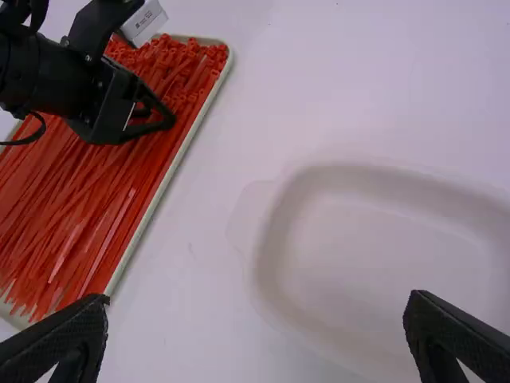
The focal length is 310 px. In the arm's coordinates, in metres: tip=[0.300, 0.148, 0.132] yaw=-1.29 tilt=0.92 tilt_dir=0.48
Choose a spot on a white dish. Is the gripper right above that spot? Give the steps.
White dish: at (374, 254)
Where the gripper would land: (311, 328)
Offset right in the picture: about 0.053 m
Offset up in the picture: about 0.054 m
Picture right, in the arm's axes = (cos(yaw), sin(yaw)) = (cos(-1.29), sin(-1.29)) = (0.277, -0.961)
Picture up, in the arm's axes = (-sin(yaw), cos(yaw)) = (0.961, 0.277)
Move = offset right * picture right + offset up * picture up = 0.053 * (0.277, -0.961) + 0.054 * (0.961, 0.277) = (0.067, -0.036) m
Target = tip + move = (0.300, 0.148) + (0.067, -0.036) = (0.367, 0.112) m
Length of the move = sqrt(0.067^2 + (-0.036)^2) = 0.076 m
Lined up (within 0.02 m)? 0.076 >= 0.02, so no
